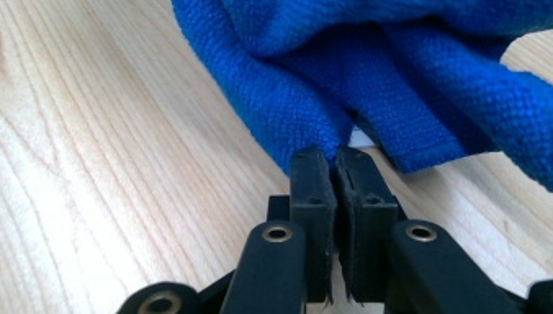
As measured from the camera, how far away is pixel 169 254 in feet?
0.35

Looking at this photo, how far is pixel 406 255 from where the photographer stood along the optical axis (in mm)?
60

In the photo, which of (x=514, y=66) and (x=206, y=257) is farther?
(x=514, y=66)

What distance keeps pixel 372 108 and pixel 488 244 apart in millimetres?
58

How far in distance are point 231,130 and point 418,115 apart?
0.206 ft

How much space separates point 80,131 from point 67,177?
0.055 feet

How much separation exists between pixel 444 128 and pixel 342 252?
0.04 metres

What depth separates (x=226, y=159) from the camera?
0.393 feet

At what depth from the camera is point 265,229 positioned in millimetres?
69

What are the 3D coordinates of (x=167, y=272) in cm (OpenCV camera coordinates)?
(-3.1, 3.3, 10.4)

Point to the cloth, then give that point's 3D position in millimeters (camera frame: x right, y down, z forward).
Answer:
(411, 44), at (31, -26, 79)

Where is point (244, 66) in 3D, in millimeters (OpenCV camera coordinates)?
(-8, -24, 95)

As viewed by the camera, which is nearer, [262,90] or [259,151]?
[262,90]

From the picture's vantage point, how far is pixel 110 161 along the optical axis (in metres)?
0.12

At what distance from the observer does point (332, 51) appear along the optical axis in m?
0.11

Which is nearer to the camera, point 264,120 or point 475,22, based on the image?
point 475,22

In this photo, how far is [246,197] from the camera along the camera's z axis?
11.4cm

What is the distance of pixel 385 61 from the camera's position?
93 mm
